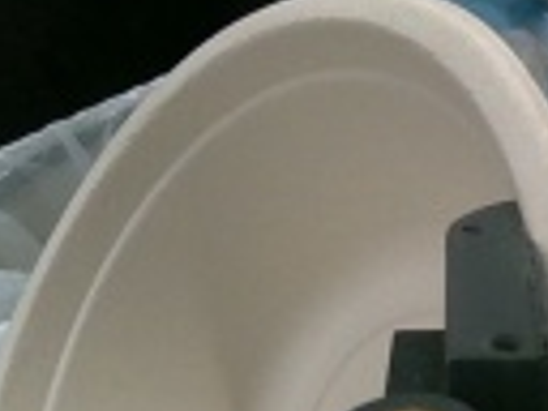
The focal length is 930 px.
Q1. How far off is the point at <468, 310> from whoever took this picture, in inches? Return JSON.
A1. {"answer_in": 3.2}

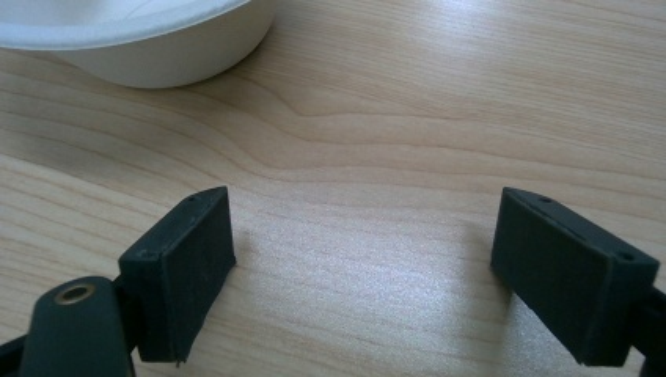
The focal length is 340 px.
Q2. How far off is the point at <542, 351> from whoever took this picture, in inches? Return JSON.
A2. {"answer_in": 3.6}

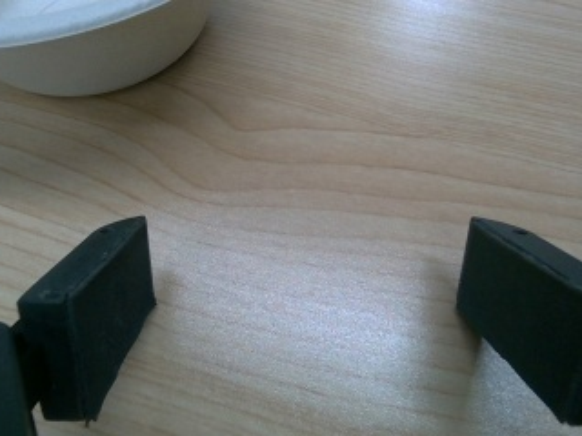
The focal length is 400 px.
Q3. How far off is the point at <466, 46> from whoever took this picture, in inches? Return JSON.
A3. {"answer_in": 6.0}

